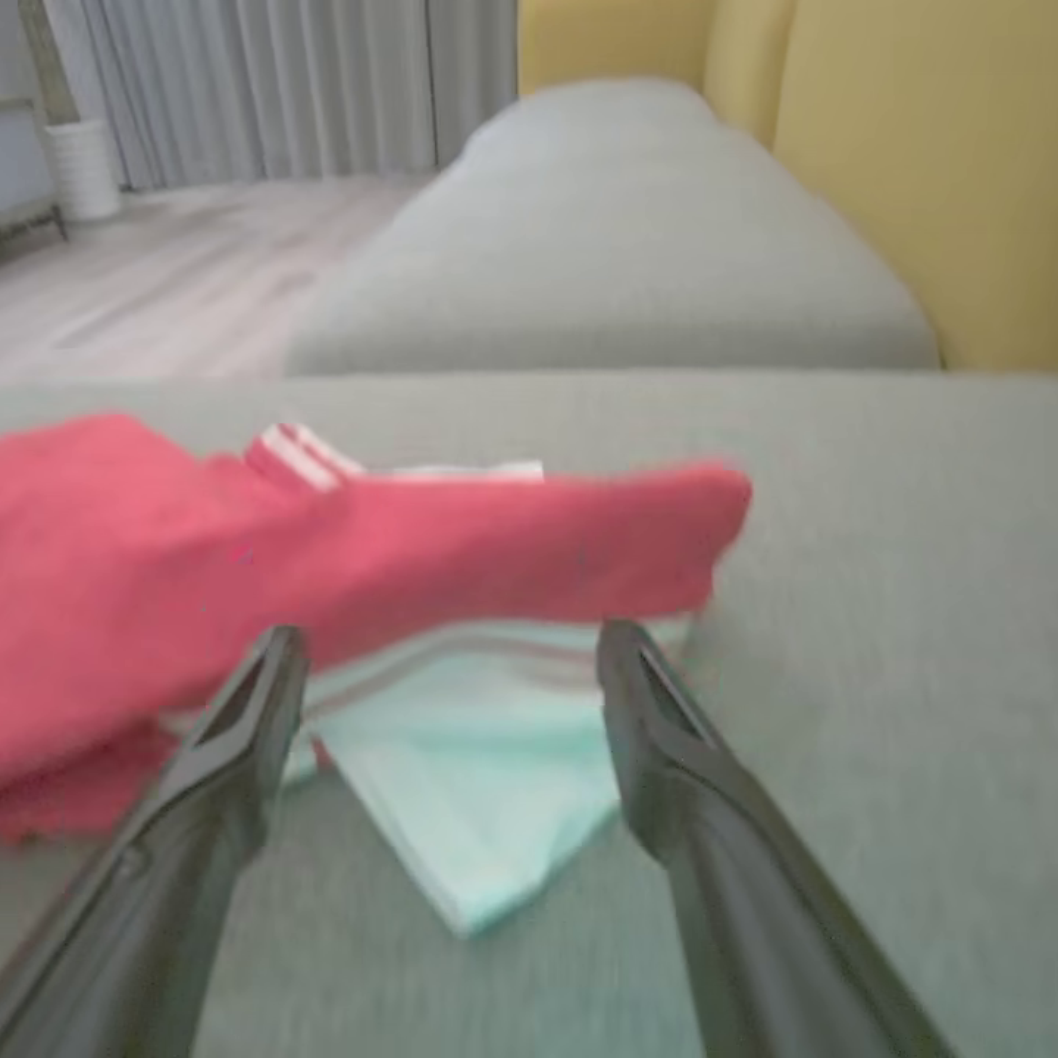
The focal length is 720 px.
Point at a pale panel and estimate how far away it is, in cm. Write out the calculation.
Position in the image: (469, 794)
Endpoints: (384, 836), (569, 625)
Size in pixels = sqrt((569 - 384)**2 + (836 - 625)**2) = 281 px
True size ~ 6.9 cm
Depth = focal length * true size / size in pixels = 720 * 6.9 / 281 = 17.7 cm
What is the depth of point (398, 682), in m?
0.184
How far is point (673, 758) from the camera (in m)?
0.082
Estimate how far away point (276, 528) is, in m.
0.163
